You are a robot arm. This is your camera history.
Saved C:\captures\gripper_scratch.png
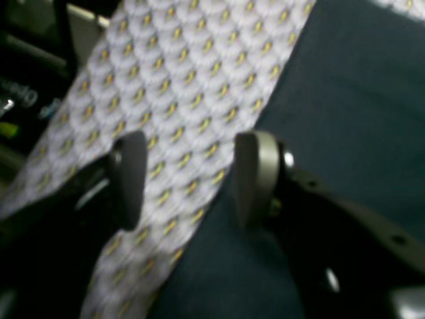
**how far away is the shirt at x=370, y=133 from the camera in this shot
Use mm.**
About 237 mm from the camera.

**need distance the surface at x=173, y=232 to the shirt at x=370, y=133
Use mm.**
Best guess: 207 mm.

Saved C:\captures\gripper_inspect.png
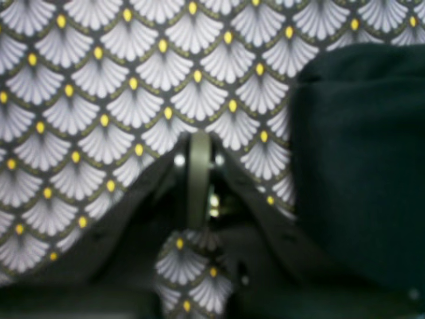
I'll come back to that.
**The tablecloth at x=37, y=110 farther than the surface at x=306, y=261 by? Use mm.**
Estimated 66 mm.

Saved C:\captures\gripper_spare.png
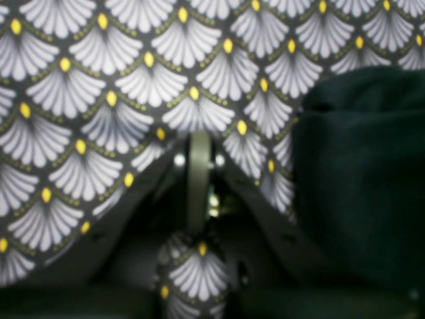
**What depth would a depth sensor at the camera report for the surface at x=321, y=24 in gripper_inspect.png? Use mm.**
It's roughly 137 mm from the lens.

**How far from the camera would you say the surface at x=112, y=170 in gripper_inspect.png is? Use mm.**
Looks like 132 mm.

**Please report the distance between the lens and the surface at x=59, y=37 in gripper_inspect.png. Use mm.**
It's about 126 mm away.

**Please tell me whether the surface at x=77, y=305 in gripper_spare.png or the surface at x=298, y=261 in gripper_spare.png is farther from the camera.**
I think the surface at x=298, y=261 in gripper_spare.png.

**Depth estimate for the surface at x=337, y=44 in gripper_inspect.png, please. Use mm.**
Approximately 138 mm.

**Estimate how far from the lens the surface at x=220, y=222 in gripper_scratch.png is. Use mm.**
Looks like 224 mm.

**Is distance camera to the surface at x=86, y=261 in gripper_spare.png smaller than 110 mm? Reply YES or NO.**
YES

